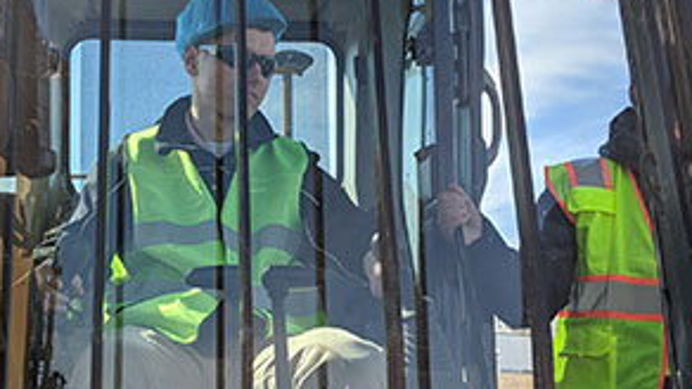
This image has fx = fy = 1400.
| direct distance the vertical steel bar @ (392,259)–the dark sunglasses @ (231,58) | 0.9 m |
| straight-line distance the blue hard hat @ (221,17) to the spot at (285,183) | 0.4 m |
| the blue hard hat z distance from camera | 3.0 m |
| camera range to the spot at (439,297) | 2.8 m |
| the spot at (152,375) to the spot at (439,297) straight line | 0.6 m |
